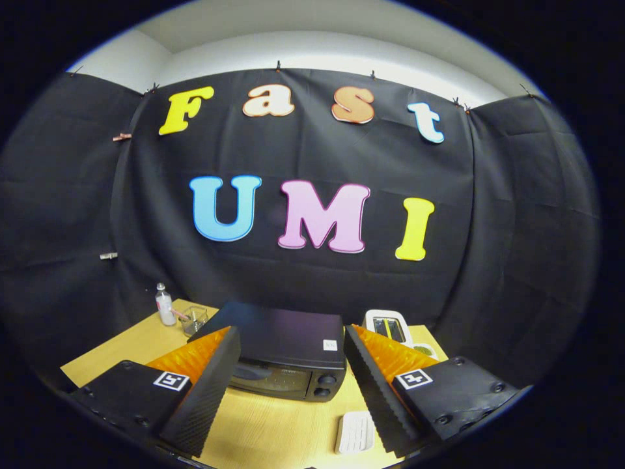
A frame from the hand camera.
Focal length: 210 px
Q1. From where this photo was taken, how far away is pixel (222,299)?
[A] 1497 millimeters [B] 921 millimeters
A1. [B] 921 millimeters

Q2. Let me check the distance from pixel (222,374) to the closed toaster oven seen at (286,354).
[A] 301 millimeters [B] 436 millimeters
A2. [A] 301 millimeters

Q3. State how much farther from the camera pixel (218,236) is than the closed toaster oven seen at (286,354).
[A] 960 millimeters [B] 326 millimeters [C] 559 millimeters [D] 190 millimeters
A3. [C] 559 millimeters

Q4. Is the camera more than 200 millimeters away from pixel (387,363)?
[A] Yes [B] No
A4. [B] No

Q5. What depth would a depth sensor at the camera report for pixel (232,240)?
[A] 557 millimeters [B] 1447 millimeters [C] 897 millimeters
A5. [C] 897 millimeters

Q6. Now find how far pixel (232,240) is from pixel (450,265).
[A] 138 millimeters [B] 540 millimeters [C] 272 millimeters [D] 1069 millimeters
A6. [D] 1069 millimeters

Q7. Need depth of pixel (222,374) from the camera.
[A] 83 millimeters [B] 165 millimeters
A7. [A] 83 millimeters

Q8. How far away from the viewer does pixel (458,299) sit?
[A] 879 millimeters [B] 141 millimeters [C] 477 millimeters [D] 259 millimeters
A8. [A] 879 millimeters

